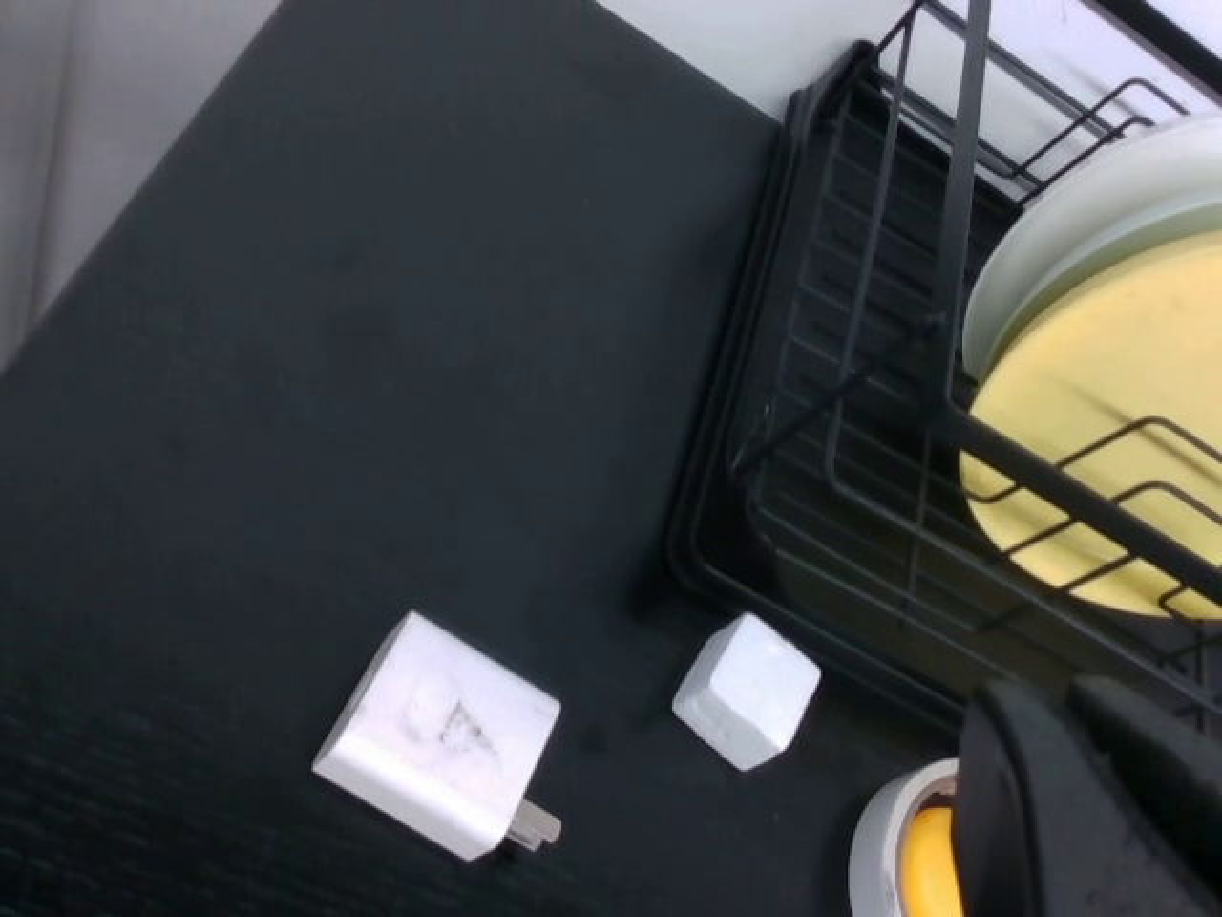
Of right or left, which half of the picture contains the part of the rack @ (821, 516)? -> right
If tape were laid horizontally from the left edge of the picture, which would it reach only using more tape, the white charger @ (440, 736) or the white cube @ (745, 696)? -> the white cube
Pushing the white cube @ (745, 696) in a straight line until it touches the white charger: which way does the white cube @ (745, 696) travel in the camera's view, left or right? -> left
